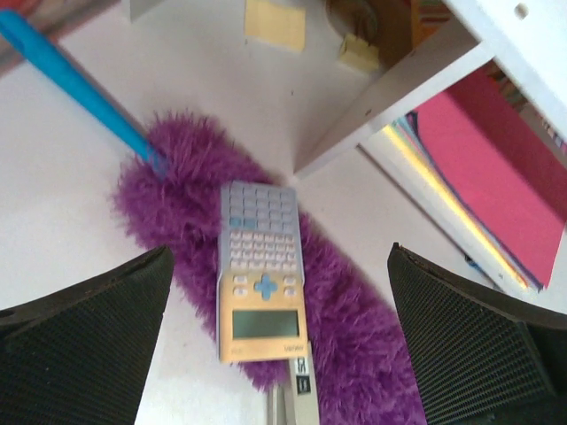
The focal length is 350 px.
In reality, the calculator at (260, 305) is 77 millimeters wide.
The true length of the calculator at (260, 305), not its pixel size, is 157 millimeters.
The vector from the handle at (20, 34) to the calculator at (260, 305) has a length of 309 millimeters.
